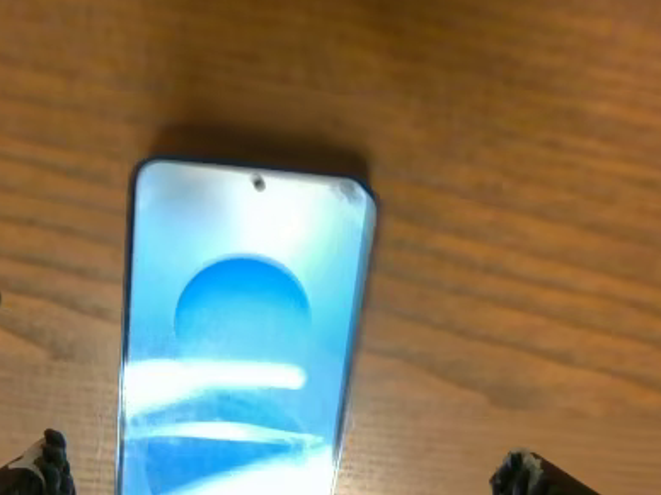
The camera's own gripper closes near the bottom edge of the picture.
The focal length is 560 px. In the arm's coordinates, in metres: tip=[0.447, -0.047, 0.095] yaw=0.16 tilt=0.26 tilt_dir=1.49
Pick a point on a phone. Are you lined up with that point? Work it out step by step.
Phone: pixel (247, 235)
Going straight down, the gripper lands at: (269, 336)
Gap right in the picture ≈ -0.007 m
Gap up in the picture ≈ 0.034 m
Picture right, in the arm's axes = (cos(yaw), sin(yaw)) = (cos(0.16), sin(0.16)) = (0.987, 0.159)
Picture up, in the arm's axes = (-sin(yaw), cos(yaw)) = (-0.159, 0.987)
Move = gap right * picture right + gap up * picture up = -0.007 * (0.987, 0.159) + 0.034 * (-0.159, 0.987) = (-0.012, 0.032) m
Goal = tip + move = (0.447, -0.047) + (-0.012, 0.032) = (0.435, -0.015) m
Distance to move = sqrt((-0.012)^2 + 0.032^2) = 0.034 m
Lined up (within 0.02 m)? 0.034 >= 0.02, so no
